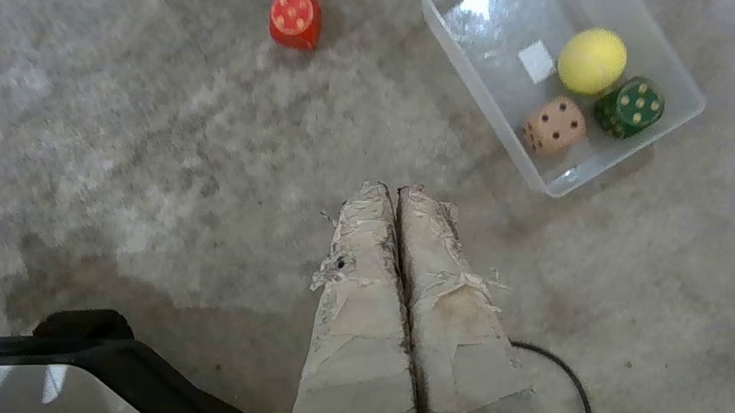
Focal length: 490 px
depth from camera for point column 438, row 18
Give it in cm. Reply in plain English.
52.2 cm from the camera.
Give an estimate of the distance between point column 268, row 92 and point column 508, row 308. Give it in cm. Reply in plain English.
Somewhere around 37.8 cm.
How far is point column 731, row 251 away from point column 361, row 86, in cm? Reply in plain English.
It comes to 46.1 cm.
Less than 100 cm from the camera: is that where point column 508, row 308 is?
Yes
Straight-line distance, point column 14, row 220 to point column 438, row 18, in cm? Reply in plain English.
55.8 cm or so.
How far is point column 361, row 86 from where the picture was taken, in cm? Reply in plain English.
Maybe 58.4 cm.
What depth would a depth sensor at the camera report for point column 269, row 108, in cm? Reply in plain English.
Close to 58.7 cm.
